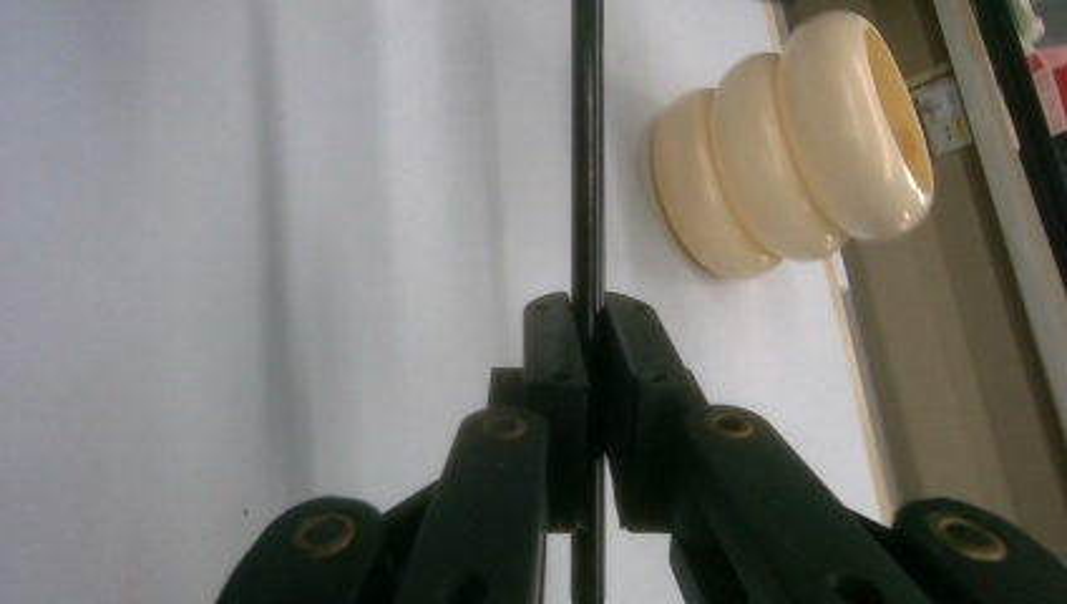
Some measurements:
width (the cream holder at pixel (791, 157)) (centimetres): 13.0
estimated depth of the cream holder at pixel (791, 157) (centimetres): 22.3
